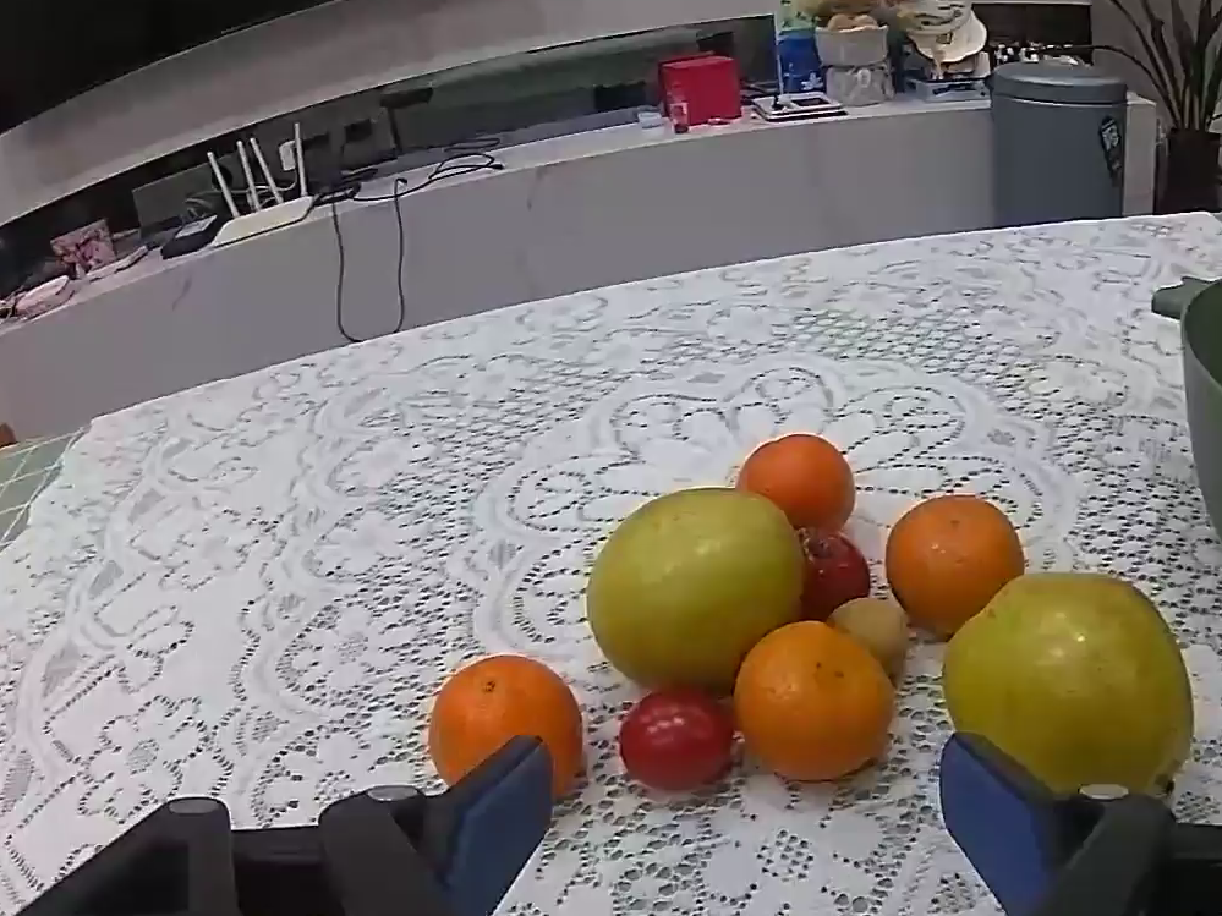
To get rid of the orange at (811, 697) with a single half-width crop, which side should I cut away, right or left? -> right
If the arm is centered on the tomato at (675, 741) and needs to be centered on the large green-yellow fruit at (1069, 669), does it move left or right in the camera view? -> right
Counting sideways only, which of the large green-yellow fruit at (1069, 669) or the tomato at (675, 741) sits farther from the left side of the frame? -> the large green-yellow fruit
